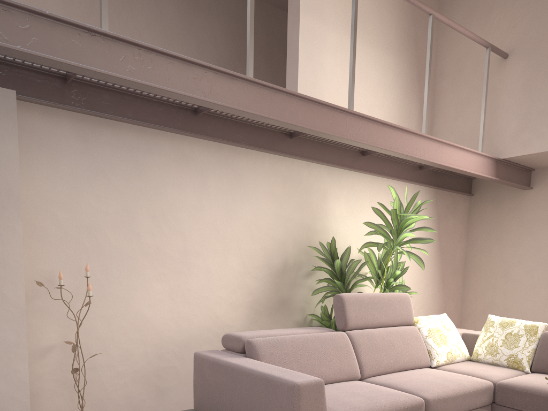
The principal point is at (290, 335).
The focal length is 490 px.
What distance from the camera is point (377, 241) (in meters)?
4.84

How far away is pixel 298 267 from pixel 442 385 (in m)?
1.72

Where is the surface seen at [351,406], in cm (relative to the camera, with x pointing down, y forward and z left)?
(38, 257, -33)

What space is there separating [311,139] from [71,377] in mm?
2714

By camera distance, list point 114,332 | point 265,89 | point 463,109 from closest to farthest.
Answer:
point 265,89 < point 114,332 < point 463,109

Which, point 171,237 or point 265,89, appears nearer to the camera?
point 265,89

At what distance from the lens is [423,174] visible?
16.9ft

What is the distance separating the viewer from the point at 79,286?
3.12 m

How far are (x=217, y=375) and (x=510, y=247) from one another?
162 inches

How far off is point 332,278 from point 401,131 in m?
1.26

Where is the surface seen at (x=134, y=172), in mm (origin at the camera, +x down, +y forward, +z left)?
(-1092, 3258, 1047)

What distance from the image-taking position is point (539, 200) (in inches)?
202

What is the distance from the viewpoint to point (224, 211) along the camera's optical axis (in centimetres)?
372

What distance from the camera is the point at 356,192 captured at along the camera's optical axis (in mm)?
4577

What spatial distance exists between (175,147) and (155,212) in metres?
0.48

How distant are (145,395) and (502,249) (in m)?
4.22

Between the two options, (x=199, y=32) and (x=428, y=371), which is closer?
(x=428, y=371)

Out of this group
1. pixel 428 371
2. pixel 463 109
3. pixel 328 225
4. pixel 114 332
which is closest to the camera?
pixel 114 332

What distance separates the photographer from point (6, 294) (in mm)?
2710

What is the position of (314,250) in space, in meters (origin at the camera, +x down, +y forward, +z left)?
(-0.75, 4.34, -0.22)

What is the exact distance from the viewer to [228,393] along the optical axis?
2.66 meters

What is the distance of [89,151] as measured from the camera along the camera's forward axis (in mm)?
3066

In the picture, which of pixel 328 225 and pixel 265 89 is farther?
pixel 328 225
